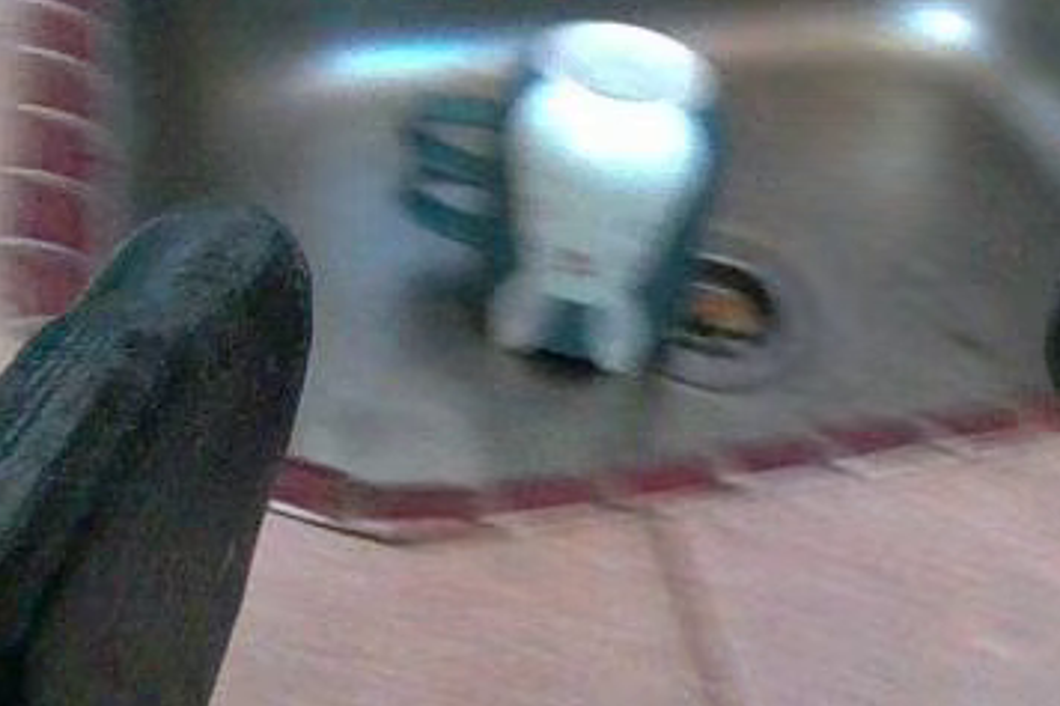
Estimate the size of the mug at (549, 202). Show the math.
Real size: about 11.4 cm
Edges: (517, 350), (589, 21)
Size in the image = sqrt((589 - 517)^2 + (350 - 21)^2) = 337 px
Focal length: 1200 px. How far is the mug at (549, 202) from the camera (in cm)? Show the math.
Distance = focal length * real size / size in the image = 1200 * 11.4 / 337 = 40.6 cm
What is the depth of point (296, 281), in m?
0.097
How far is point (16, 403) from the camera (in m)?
0.068
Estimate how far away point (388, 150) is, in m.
0.475
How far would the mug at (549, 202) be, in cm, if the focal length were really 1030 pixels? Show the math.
Distance = focal length * real size / size in the image = 1030 * 11.4 / 337 = 34.8 cm
